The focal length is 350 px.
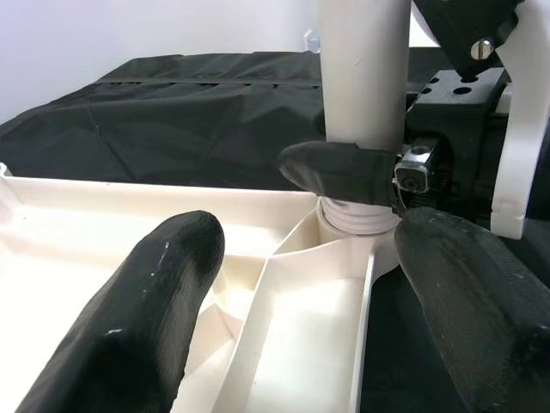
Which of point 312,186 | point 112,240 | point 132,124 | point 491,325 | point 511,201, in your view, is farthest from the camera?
point 132,124

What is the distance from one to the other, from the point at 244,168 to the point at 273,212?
0.081m

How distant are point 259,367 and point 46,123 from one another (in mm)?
384

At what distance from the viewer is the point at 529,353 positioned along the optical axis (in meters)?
0.054

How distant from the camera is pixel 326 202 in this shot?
18.5cm

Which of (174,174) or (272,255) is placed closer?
(272,255)

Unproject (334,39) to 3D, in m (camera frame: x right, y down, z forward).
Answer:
(0.022, -0.065, 0.135)

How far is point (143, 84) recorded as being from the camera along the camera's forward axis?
18.74 inches

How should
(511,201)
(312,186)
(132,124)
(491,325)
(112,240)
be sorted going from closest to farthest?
(491,325)
(511,201)
(312,186)
(112,240)
(132,124)

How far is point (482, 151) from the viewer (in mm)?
124

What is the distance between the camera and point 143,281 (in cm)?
6.1

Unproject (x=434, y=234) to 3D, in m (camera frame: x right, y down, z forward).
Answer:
(0.036, 0.006, 0.079)

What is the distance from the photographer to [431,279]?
0.262 feet

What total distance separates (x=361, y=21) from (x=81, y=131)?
0.349 meters

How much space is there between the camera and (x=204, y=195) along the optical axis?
0.229m

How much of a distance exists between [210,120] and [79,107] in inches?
7.21

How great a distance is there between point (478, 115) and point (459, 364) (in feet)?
0.277

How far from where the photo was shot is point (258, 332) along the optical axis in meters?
0.163

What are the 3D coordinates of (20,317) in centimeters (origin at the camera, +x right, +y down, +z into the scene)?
(-14.7, 6.3, 19.9)

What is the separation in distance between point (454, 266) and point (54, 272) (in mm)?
237

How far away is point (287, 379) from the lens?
15.1cm

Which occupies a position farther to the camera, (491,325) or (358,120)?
(358,120)

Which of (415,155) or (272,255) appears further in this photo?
(272,255)
